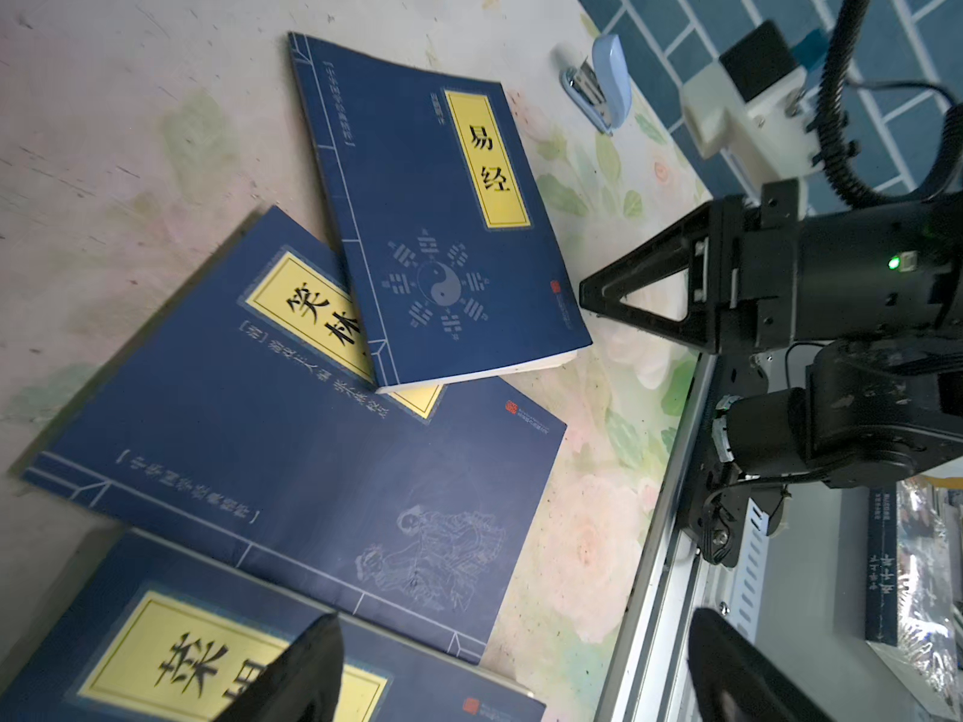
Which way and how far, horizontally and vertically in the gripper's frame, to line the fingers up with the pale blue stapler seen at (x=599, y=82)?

75 millimetres to the right, 153 millimetres up.

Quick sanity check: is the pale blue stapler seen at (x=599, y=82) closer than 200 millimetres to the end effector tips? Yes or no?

No.

